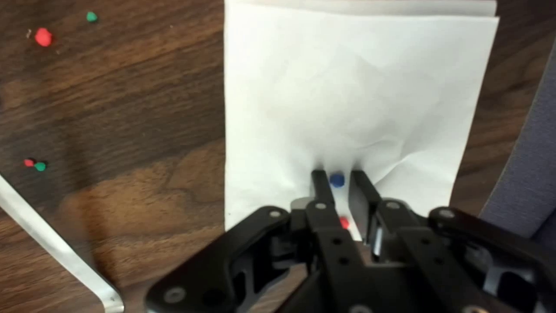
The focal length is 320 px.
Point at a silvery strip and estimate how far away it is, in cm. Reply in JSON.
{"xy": [52, 244], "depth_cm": 16.3}
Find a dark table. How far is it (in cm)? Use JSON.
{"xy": [130, 130], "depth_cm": 16.2}
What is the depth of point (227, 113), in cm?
15.9
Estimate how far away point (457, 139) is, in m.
0.162
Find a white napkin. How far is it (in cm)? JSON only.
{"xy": [347, 100], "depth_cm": 15.5}
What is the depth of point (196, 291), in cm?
8.3
